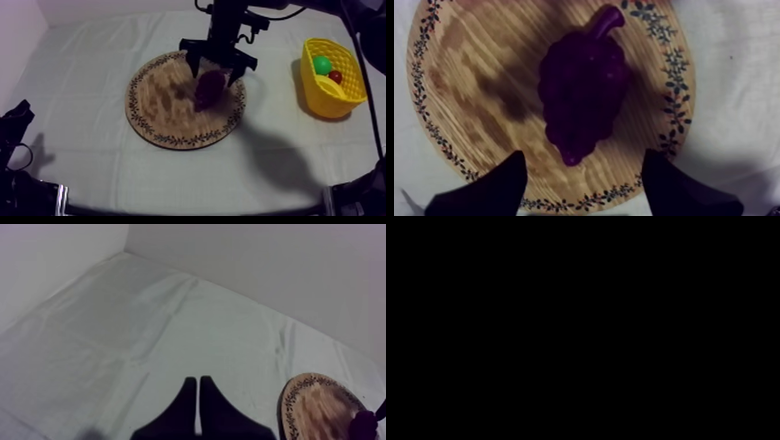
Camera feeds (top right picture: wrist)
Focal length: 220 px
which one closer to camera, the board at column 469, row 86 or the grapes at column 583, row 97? grapes
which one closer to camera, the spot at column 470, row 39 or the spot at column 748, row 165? spot at column 470, row 39
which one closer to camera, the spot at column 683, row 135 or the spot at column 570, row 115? spot at column 570, row 115
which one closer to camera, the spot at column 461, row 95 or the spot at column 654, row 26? spot at column 654, row 26
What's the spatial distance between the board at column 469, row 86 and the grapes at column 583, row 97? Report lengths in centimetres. 13.2
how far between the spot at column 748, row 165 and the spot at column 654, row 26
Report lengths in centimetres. 20.2
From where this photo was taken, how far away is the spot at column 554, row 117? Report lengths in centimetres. 15.8
